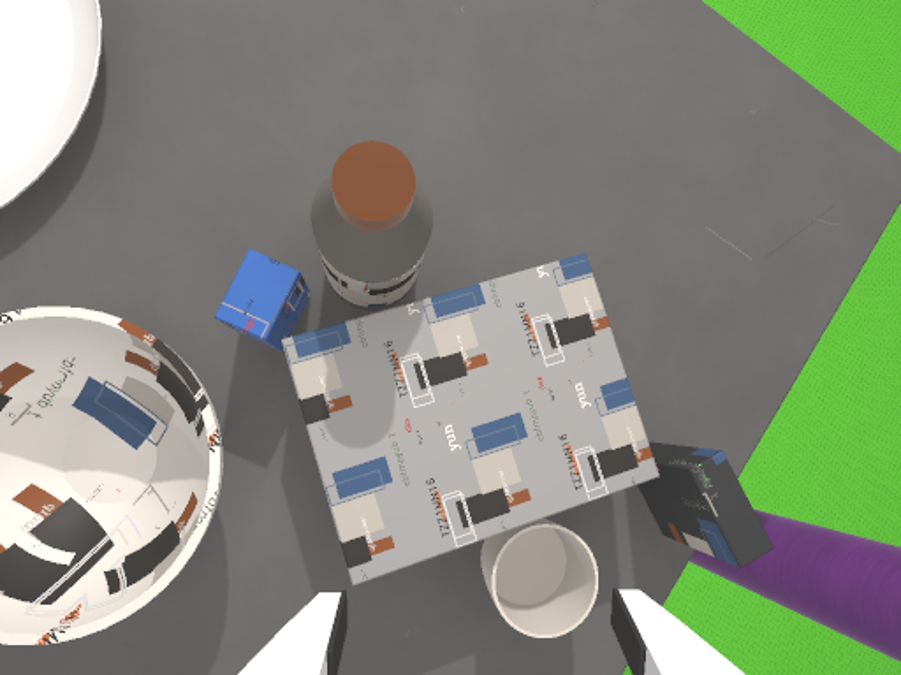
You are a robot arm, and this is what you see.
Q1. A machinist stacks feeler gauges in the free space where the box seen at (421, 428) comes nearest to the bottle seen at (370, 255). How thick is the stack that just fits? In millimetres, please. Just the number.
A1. 9

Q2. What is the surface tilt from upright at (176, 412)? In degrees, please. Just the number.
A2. 42

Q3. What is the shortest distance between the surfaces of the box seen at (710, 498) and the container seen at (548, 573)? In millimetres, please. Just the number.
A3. 52

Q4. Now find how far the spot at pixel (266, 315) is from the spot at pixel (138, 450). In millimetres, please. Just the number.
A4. 112

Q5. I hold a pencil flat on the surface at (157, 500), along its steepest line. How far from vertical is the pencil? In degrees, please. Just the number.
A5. 49

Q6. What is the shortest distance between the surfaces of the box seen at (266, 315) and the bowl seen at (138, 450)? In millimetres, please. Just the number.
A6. 23

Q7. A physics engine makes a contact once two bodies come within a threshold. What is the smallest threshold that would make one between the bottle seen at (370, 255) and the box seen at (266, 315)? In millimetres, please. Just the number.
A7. 12

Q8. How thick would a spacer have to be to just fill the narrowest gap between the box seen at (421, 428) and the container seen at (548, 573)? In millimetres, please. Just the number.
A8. 6

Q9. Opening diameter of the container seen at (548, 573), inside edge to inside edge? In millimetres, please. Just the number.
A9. 50

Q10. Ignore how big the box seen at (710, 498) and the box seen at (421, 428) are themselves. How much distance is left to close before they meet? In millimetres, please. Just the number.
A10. 9

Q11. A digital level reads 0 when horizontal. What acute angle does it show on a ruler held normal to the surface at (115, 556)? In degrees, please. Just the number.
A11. 41

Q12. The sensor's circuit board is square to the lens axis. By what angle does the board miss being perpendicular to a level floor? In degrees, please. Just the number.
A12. 80

